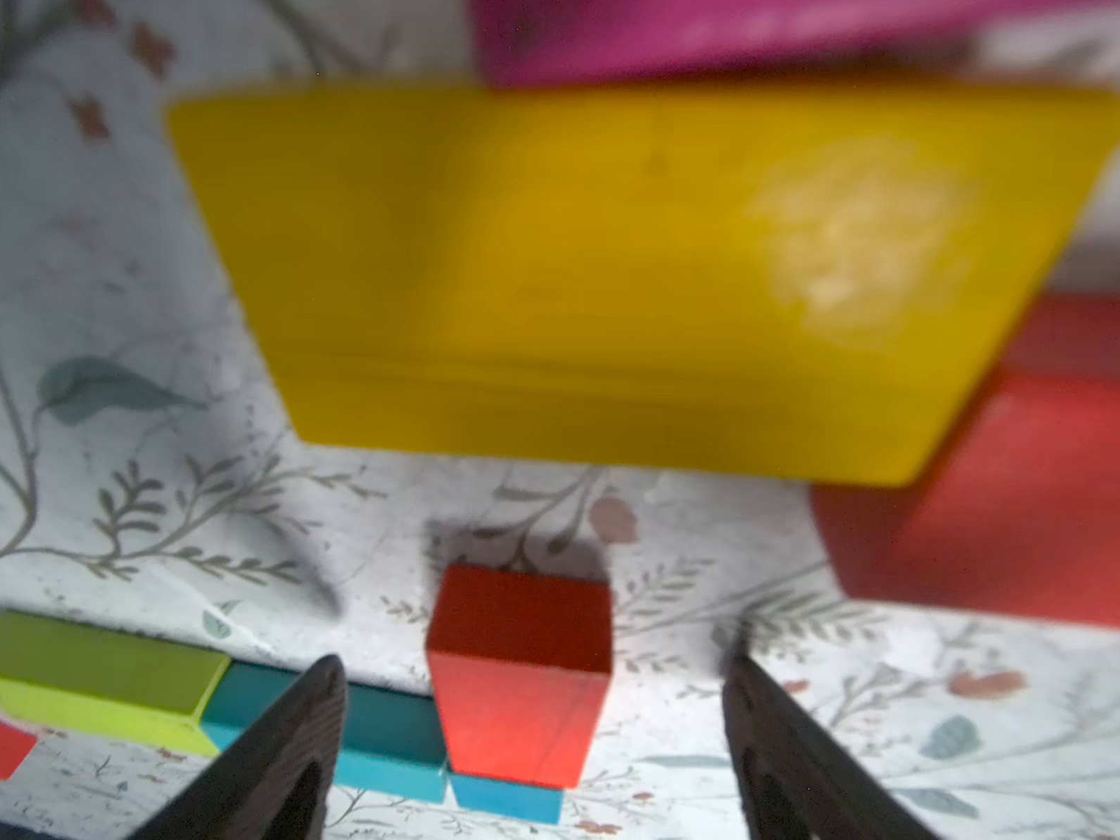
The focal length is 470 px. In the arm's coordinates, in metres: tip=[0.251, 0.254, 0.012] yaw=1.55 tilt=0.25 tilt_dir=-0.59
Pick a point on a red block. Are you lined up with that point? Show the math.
Red block: pixel (518, 712)
Going straight down, the gripper lands at: (543, 679)
Gap right in the picture ≈ -0.003 m
Gap up in the picture ≈ 0.007 m, ignoring height (the point only appears below the landing spot because of the viewpoint)
Picture right, in the arm's axes = (cos(yaw), sin(yaw)) = (cos(1.55), sin(1.55)) = (0.021, 1.000)
Picture up, in the arm's axes = (-sin(yaw), cos(yaw)) = (-1.000, 0.021)
Move = gap right × picture right + gap up × picture up = -0.003 × (0.021, 1.000) + 0.007 × (-1.000, 0.021) = (-0.007, -0.003) m
Target = tip + move = (0.251, 0.254) + (-0.007, -0.003) = (0.244, 0.251) m
Length of the move = √((-0.007)² + (-0.003)²) = 0.008 m
Lined up (within 0.02 m)? 0.008 < 0.02, so yes
